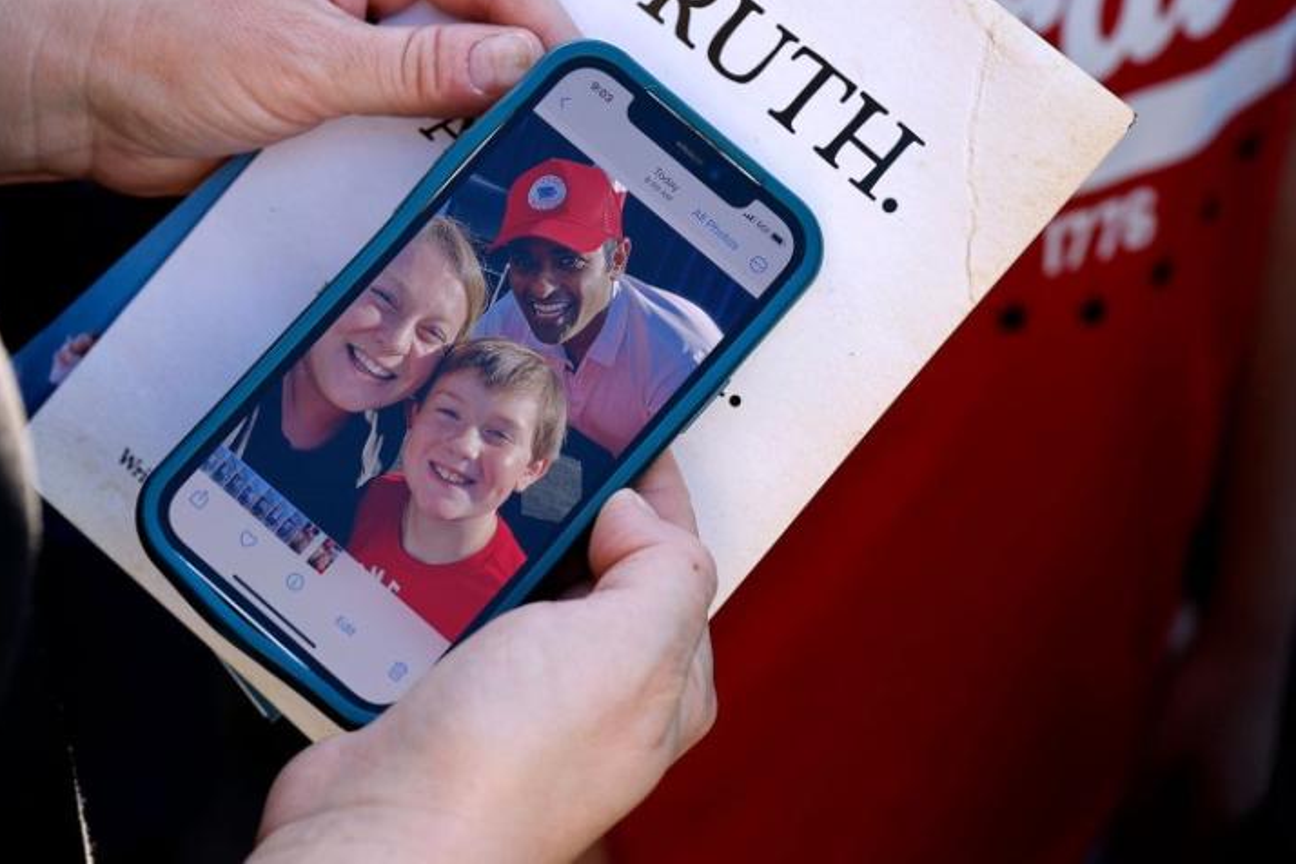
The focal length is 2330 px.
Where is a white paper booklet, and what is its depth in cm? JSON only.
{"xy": [741, 51], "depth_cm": 51.1}
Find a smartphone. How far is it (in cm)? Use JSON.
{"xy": [480, 380], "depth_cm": 49.6}
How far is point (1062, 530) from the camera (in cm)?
57.9
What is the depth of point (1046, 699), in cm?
60.2
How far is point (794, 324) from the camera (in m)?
0.507
